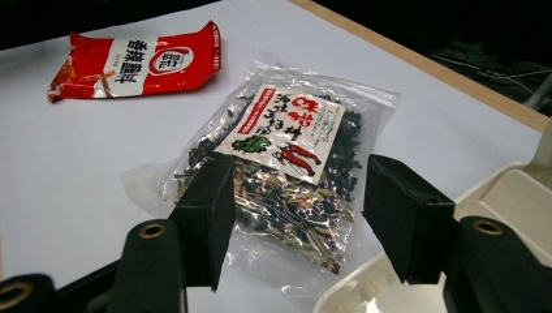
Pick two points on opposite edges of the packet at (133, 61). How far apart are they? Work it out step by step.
True span ≈ 20.5 cm
Edges: (60, 68), (220, 54)
Span in the image = √((220 - 60)² + (68 - 54)²) = 161 px
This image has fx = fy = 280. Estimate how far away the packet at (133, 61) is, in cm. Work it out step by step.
Distance = focal length · true span / span in the image = 280 · 20.5 / 161 = 35.7 cm
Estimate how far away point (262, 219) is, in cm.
22.1
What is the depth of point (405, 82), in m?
0.382
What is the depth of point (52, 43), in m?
0.441
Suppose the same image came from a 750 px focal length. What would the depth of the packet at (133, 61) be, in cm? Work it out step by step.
Distance = focal length · true span / span in the image = 750 · 20.5 / 161 = 95.5 cm
